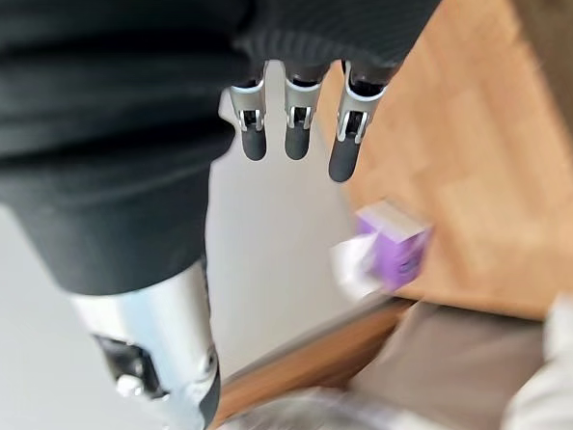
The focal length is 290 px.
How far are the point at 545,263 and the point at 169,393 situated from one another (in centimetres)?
43.3

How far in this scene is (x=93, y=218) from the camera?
0.190 ft

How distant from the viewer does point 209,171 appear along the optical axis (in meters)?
0.073

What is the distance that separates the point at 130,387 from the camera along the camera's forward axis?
0.271 ft

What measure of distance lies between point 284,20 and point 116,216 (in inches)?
1.99

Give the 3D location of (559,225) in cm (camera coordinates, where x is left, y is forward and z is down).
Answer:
(-29.2, 31.7, 1.1)

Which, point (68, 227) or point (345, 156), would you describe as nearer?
point (68, 227)

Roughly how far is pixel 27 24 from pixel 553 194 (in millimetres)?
414

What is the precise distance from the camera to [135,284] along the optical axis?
0.070 meters

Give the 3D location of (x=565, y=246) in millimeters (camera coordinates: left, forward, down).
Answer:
(-303, 321, 34)

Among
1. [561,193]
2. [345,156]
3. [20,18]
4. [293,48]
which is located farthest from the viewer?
[561,193]

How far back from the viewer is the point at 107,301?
71mm

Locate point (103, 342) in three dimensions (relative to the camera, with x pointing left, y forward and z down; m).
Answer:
(0.050, 0.077, 0.035)

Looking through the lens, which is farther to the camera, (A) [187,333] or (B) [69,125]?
(A) [187,333]

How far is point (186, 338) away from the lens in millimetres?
83

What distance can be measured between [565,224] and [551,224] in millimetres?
14

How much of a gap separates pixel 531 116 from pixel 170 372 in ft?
1.245

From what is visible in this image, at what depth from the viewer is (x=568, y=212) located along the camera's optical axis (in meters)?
0.305

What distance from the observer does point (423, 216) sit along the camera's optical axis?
505 mm

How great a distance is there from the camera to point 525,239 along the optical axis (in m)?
0.362

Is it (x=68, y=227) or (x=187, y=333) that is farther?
(x=187, y=333)

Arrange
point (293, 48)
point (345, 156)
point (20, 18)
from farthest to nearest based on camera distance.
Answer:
point (345, 156)
point (293, 48)
point (20, 18)

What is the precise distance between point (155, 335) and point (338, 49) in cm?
8.4
